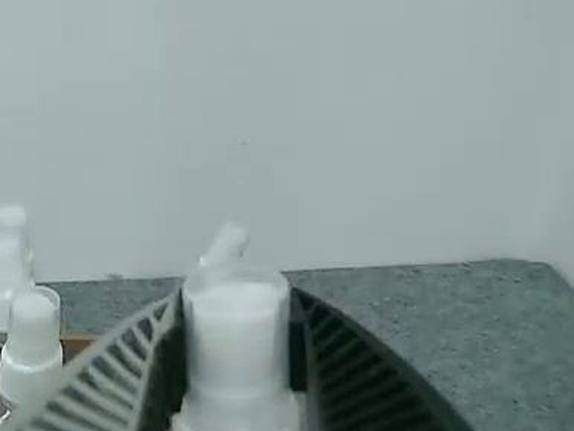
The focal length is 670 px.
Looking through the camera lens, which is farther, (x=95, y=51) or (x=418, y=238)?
(x=418, y=238)

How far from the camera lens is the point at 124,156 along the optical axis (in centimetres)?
53.4

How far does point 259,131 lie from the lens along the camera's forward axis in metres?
0.570

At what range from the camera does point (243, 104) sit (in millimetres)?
551

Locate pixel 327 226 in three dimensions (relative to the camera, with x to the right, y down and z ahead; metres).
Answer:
(0.040, 0.011, 0.651)

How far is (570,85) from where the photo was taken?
2.233 feet

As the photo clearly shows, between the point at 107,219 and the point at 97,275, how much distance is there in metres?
0.055

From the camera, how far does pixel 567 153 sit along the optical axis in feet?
2.389

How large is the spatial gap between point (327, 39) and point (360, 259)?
23.8cm

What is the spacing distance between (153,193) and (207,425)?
45.2 centimetres

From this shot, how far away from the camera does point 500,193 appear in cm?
72.1

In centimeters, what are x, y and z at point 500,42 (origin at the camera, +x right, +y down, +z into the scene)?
(19.7, -16.0, 62.2)

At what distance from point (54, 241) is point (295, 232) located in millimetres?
219

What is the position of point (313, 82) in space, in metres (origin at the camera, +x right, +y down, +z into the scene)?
(0.022, -0.113, 0.566)

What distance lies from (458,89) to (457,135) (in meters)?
0.049

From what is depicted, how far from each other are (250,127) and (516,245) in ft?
1.228

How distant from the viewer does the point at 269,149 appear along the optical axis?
58.4 cm

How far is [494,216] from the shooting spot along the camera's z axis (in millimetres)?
734

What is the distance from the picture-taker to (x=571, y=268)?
2.437ft

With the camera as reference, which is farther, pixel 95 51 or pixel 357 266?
pixel 357 266

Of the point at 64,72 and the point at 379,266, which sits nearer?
the point at 64,72
